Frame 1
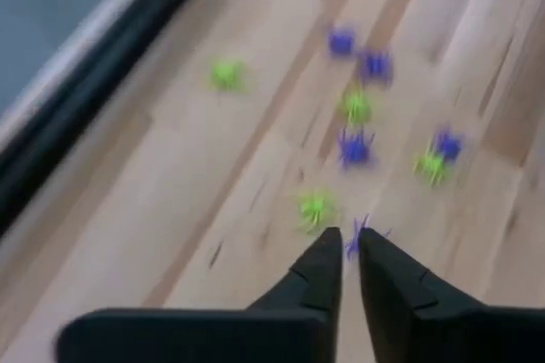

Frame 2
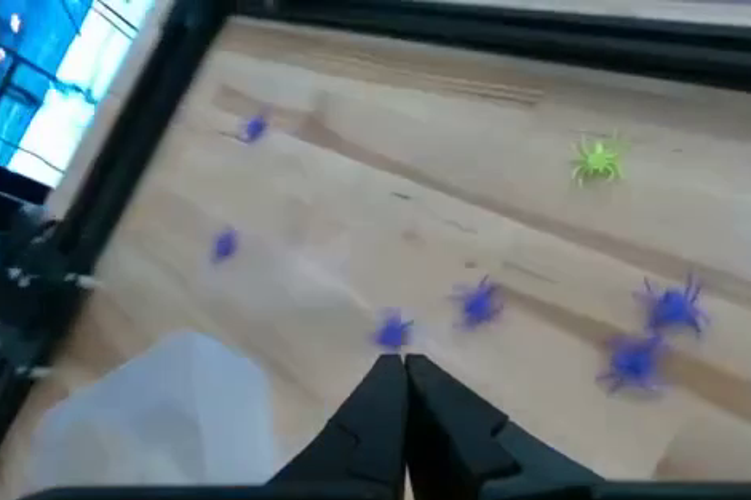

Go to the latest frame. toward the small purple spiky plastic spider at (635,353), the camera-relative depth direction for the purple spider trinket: closer
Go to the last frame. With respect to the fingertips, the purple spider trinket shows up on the left side of the frame.
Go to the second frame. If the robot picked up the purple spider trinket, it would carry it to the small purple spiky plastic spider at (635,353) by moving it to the right in the frame.
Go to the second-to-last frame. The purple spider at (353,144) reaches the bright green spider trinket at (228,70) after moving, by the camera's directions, 3.4 inches to the left, 2.0 inches up and 0.1 inches back.
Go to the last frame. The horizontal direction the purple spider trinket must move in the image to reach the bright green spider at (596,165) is right.
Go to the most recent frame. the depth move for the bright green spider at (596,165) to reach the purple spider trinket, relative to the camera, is farther
